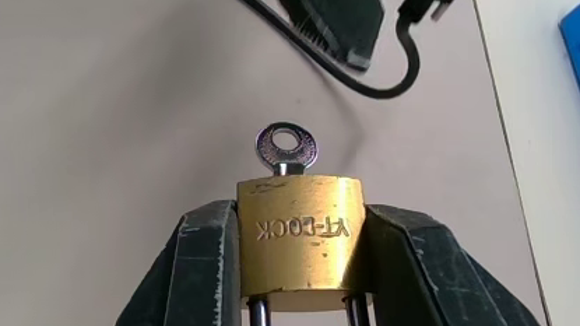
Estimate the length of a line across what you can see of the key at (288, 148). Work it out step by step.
Real size ≈ 1.3 cm
Edges: (256, 148), (317, 148)
Size in pixels = 317 - 256 = 61 px
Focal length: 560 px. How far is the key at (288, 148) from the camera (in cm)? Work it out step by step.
Depth = focal length * real size / size in pixels = 560 * 1.3 / 61 = 11.9 cm
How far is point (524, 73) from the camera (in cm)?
43.2
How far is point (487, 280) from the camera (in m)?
0.074
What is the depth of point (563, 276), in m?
0.334
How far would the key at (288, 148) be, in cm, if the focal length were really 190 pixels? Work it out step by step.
Depth = focal length * real size / size in pixels = 190 * 1.3 / 61 = 4.0 cm
